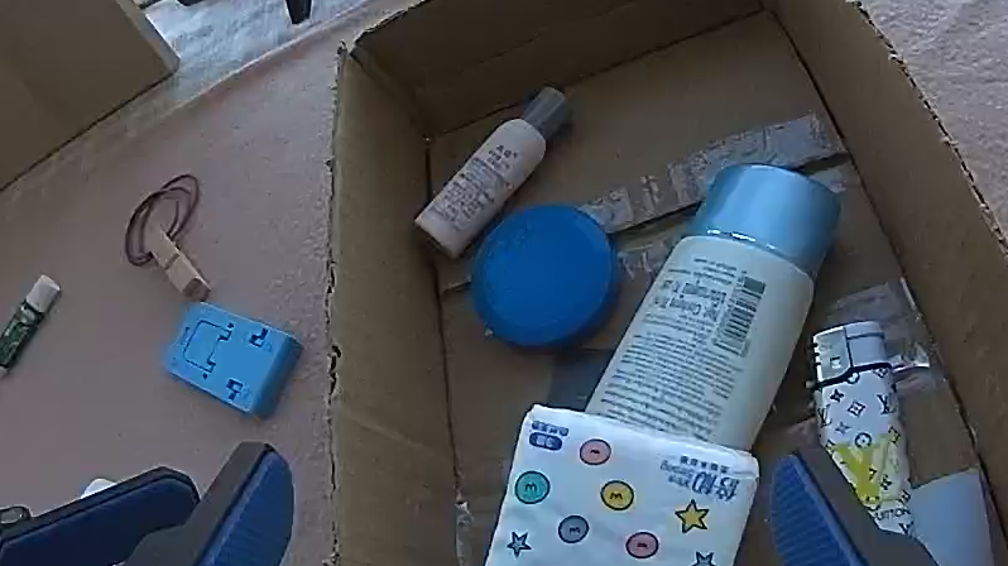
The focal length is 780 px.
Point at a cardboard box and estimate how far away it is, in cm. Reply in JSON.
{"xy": [689, 19], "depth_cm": 29.2}
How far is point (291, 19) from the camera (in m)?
0.443
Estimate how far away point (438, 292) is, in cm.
28.3
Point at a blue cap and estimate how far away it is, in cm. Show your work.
Pixel: (766, 207)
Opposite edges: (709, 190), (833, 234)
Size in the image = √((833 - 709)² + (234 - 190)²) = 132 px
True size ≈ 3.9 cm
Distance from the camera = focal length · true size / size in the image = 780 · 3.9 / 132 = 23.0 cm
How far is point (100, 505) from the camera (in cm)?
15.6
